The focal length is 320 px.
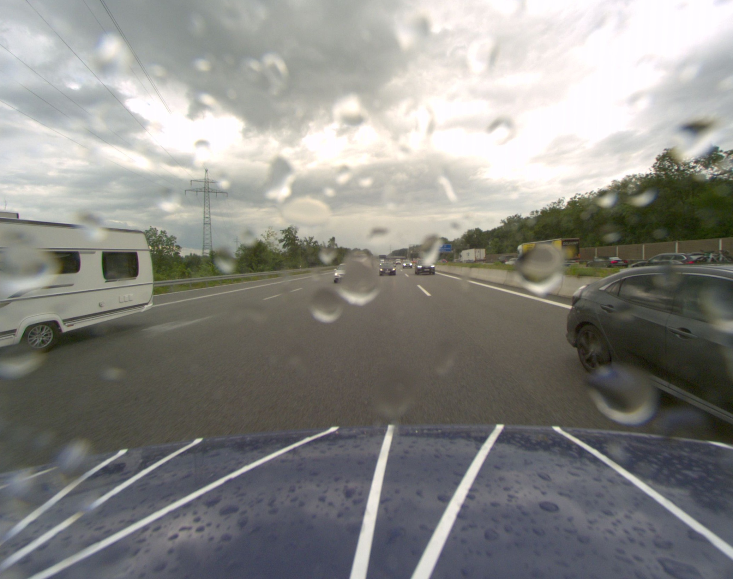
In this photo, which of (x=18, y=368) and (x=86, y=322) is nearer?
(x=18, y=368)

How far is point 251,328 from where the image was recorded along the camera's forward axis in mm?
8831

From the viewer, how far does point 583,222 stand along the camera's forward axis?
62256 millimetres

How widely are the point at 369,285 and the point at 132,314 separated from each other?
47.3 feet

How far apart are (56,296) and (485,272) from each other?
2104 cm

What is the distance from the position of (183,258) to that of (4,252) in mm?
60667

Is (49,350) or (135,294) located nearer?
(49,350)

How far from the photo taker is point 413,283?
72.5 feet

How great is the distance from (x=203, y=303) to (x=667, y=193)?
52.5m

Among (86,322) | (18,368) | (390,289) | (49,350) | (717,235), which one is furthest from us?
(717,235)

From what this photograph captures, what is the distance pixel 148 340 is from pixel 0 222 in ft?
11.1

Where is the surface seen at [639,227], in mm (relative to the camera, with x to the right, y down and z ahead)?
(40797, -9111, 44060)

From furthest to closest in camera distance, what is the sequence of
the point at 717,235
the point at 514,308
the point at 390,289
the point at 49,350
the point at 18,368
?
1. the point at 717,235
2. the point at 390,289
3. the point at 514,308
4. the point at 49,350
5. the point at 18,368

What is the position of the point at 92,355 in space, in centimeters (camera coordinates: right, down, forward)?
(-542, 129, 703)

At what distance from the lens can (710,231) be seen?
3444 centimetres

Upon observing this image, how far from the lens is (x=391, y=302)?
12.9 meters

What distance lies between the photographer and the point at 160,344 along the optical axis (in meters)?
7.55

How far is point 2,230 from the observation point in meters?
5.91

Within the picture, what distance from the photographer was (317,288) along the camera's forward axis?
21.1 metres

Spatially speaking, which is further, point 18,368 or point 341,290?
point 341,290

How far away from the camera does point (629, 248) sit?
42.6m

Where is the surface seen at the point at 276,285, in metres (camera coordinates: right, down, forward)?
(-6.74, -0.40, 25.38)

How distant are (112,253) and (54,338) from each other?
214 cm
